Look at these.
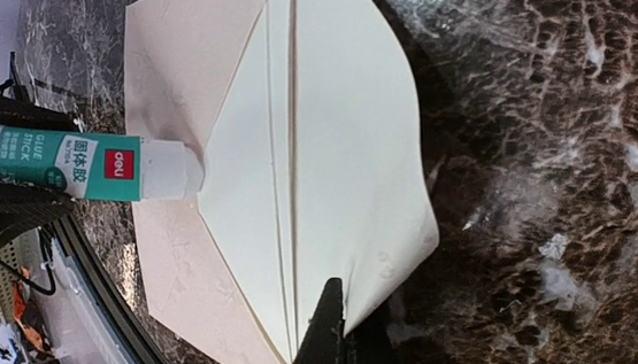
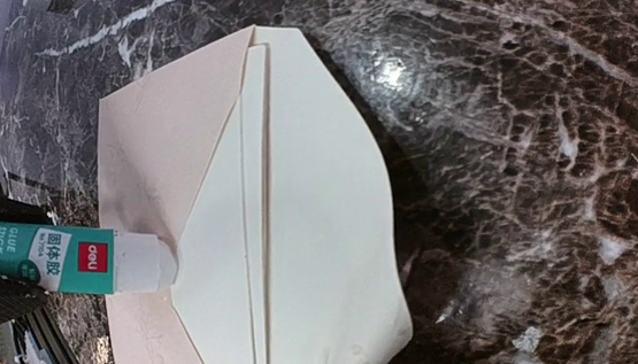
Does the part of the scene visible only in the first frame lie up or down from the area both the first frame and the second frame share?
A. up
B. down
B
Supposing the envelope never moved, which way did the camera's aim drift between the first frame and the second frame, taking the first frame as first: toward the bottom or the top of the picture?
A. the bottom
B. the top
B
